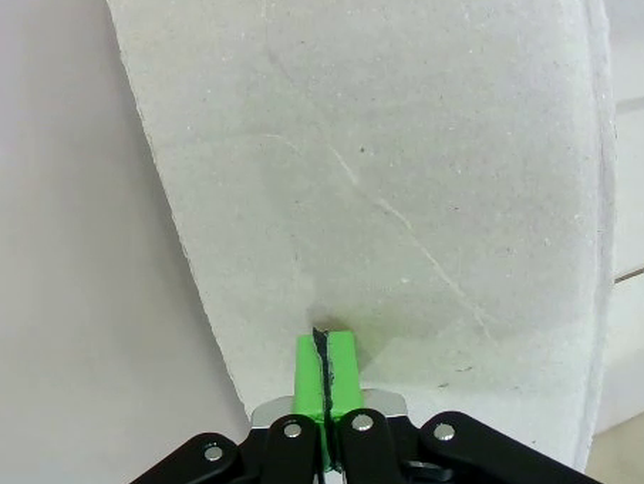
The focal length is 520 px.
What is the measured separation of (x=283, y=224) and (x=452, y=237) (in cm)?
4.7

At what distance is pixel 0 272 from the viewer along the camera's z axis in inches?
7.89

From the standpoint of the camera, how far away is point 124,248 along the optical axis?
0.665 feet

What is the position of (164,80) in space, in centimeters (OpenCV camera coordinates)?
(-4.2, -4.3, 12.9)

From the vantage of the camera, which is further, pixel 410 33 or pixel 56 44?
pixel 56 44

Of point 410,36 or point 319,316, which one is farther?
point 319,316

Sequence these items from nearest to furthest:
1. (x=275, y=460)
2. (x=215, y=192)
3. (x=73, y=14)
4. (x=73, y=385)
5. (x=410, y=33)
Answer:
(x=275, y=460)
(x=410, y=33)
(x=215, y=192)
(x=73, y=14)
(x=73, y=385)

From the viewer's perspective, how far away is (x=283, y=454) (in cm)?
9.5

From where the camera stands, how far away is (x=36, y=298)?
0.207 metres

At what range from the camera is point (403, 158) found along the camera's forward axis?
0.130m

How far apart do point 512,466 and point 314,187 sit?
8.5 cm

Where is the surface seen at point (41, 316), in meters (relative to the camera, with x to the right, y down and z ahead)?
(-0.128, 0.036, 0.211)

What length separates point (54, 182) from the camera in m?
0.188

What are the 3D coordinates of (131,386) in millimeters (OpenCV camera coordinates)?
(-91, 71, 231)

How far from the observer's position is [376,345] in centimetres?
15.4

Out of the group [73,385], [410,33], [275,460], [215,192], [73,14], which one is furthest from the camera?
[73,385]

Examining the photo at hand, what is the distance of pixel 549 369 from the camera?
0.497ft

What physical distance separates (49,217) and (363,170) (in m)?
0.138

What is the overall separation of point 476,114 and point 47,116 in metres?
0.156

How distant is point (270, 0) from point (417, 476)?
0.113 m

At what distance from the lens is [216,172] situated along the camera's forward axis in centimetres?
14.0

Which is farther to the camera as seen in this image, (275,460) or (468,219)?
(468,219)

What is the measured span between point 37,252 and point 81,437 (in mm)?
110
